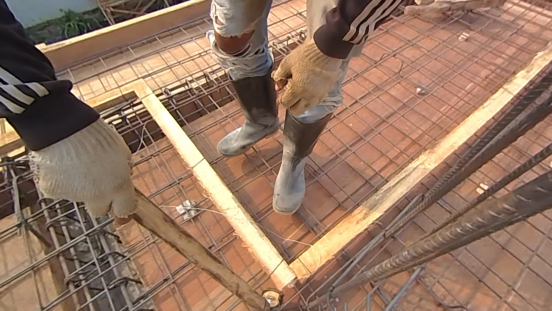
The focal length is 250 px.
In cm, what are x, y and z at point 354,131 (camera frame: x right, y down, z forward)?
(35.6, -10.8, 113.2)

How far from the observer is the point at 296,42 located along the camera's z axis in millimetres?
1473

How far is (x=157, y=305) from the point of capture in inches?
29.42

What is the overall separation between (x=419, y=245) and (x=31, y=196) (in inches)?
48.63

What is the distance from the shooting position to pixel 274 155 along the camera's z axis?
106.4cm

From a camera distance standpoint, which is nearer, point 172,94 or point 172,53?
point 172,94

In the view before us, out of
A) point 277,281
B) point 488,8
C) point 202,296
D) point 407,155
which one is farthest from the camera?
point 488,8

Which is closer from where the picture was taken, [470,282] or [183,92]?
[470,282]

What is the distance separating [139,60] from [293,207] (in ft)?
3.917

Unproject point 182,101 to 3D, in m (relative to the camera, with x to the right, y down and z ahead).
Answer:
(-0.425, -0.244, 1.140)

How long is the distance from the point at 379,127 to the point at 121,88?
3.822ft

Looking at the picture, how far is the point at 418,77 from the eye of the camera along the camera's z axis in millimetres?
1391

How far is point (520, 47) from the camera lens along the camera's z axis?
1.592 metres

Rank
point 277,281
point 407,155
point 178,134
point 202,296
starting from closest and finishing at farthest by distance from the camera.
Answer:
1. point 277,281
2. point 202,296
3. point 178,134
4. point 407,155

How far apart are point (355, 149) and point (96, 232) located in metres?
0.964

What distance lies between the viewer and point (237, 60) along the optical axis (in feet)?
2.002

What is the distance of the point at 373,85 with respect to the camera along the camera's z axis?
1.319 m

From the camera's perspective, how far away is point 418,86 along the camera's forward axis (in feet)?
4.308

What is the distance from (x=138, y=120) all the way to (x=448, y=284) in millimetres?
1299

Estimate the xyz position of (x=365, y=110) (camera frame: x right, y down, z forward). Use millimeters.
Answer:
(435, -218, 1209)

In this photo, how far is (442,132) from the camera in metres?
1.081

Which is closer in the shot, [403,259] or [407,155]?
[403,259]

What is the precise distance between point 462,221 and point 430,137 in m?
1.084
